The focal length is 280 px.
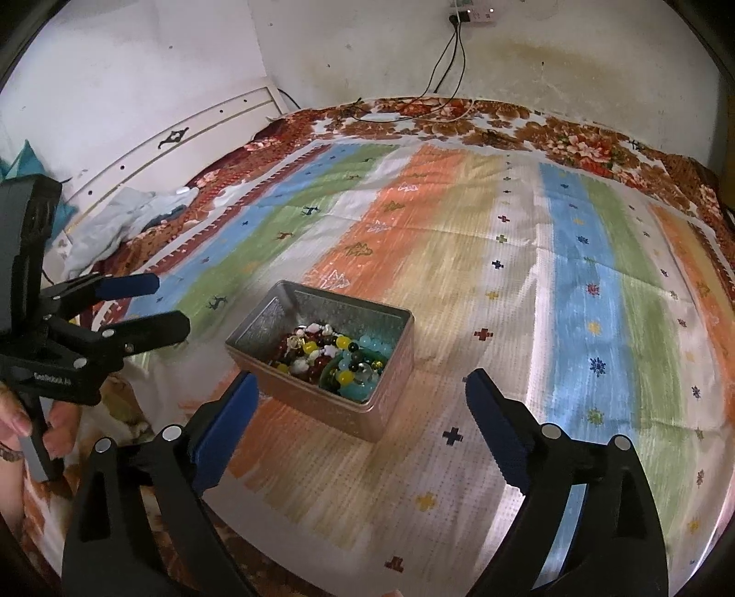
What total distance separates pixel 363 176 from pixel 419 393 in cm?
49.7

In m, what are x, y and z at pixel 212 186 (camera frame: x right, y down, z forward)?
(-0.467, -0.348, 0.715)

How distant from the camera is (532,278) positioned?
31.1 centimetres

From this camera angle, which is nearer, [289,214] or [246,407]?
[246,407]

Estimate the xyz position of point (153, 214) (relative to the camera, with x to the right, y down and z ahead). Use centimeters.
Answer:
(-60.6, -24.6, 60.9)

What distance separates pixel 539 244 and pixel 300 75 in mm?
1301

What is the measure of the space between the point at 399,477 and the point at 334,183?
0.56 metres

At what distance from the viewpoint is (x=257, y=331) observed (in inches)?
10.09

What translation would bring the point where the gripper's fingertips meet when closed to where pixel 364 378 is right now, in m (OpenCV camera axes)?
(-0.003, 0.033, 0.116)

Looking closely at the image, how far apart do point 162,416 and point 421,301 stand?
29.5 centimetres

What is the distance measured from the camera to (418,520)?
15.5 cm

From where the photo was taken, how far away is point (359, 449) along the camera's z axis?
208 mm

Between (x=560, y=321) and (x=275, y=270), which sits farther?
(x=275, y=270)

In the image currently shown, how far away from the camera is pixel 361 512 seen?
0.544 ft

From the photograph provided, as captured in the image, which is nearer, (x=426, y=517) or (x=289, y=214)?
(x=426, y=517)

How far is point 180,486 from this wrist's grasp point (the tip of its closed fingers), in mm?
95

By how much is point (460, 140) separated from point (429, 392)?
754 mm

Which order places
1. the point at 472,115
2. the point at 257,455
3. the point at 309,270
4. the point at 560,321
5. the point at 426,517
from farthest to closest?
the point at 472,115, the point at 309,270, the point at 560,321, the point at 257,455, the point at 426,517

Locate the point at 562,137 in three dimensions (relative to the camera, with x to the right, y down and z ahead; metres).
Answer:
(0.627, -0.523, 0.623)

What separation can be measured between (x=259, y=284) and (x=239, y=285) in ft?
0.11

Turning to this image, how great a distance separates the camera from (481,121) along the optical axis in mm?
749

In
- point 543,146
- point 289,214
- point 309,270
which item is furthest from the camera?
point 543,146

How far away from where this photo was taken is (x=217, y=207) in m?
0.62

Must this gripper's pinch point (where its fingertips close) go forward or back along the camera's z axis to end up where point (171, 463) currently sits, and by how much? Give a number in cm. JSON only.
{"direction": "back", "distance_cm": 7.6}

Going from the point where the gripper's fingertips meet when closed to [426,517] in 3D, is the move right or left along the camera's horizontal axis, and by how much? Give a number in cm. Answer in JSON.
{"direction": "right", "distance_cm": 4.3}

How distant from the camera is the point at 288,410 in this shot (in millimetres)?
240

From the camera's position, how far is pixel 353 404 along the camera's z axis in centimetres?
17.2
